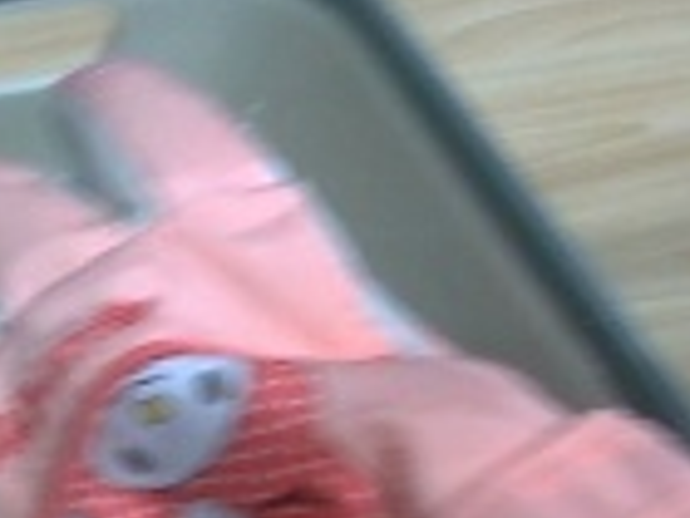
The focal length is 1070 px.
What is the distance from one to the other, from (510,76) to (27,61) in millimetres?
196

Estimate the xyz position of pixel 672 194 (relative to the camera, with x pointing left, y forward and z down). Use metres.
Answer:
(-0.112, 0.387, -0.021)

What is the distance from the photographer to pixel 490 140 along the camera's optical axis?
242 millimetres

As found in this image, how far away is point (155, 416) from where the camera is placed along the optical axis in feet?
0.567

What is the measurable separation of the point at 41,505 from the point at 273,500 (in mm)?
39

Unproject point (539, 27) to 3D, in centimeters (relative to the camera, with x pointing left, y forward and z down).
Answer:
(-7.4, 43.5, -8.8)

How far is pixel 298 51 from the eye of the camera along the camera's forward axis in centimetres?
28.6

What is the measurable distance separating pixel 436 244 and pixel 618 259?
0.128 m

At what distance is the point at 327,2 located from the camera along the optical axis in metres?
0.274

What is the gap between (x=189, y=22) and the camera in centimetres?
27.9

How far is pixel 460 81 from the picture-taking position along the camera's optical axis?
401 millimetres

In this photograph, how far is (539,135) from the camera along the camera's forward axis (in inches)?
15.41

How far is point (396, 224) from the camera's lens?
262 mm

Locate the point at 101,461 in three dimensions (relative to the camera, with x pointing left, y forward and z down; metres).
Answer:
(0.041, 0.172, 0.034)

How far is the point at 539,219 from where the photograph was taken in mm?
228
